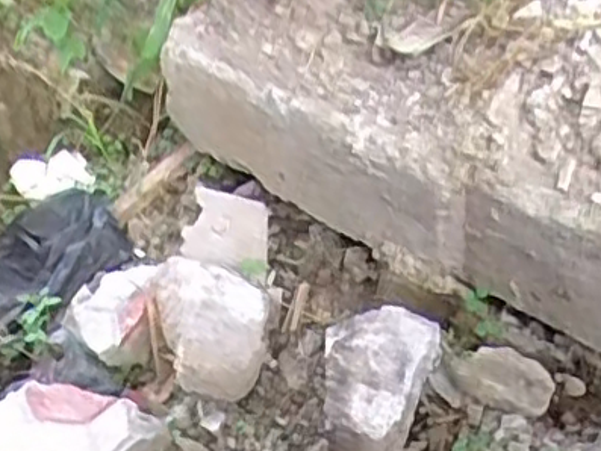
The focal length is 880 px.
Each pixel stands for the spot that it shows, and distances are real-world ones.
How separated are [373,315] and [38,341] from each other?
1.176ft

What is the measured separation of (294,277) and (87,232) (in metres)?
0.265

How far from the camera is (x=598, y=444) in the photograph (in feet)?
2.533

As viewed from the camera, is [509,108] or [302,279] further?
[302,279]

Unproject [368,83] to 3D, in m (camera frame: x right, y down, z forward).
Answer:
(0.065, -0.135, 0.837)

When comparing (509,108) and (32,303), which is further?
(32,303)

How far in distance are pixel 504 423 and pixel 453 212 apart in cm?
19.9

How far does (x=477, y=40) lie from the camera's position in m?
0.816

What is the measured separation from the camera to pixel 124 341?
932mm

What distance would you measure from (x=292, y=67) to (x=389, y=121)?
0.123 m

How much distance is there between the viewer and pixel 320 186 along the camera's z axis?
89.7cm

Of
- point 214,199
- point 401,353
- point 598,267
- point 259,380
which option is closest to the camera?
point 598,267

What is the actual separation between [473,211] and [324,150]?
0.162 m

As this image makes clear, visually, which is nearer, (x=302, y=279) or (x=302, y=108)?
(x=302, y=108)

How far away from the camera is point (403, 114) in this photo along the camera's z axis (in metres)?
0.812

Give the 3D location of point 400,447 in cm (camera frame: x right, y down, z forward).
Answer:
(8.9, 19.7, 77.4)

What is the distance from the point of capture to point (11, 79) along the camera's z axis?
120.0 cm

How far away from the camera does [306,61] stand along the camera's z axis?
2.840 ft

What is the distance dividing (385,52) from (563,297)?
280mm

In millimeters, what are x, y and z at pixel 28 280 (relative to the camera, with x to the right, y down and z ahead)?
(-346, 70, 1121)

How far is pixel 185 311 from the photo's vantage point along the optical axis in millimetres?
898

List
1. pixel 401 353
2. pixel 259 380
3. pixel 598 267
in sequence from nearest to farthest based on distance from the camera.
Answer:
pixel 598 267 < pixel 401 353 < pixel 259 380

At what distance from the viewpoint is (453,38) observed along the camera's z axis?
0.813 meters
